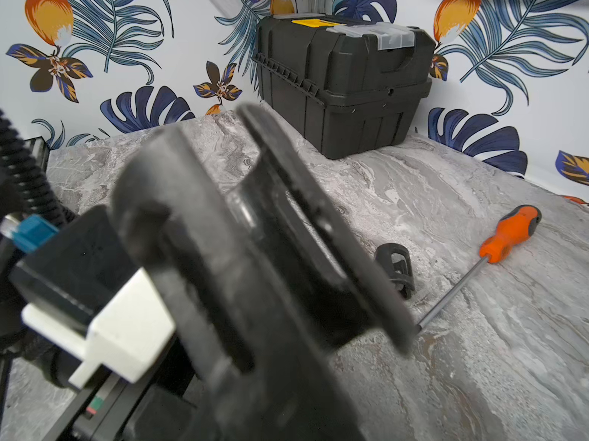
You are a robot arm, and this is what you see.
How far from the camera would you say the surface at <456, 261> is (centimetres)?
32.6
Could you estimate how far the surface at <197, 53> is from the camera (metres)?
0.611
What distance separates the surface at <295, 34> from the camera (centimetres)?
48.3
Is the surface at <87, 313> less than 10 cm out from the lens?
Yep.
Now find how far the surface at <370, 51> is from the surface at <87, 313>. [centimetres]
44.7
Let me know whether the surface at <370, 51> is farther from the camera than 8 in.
Yep.
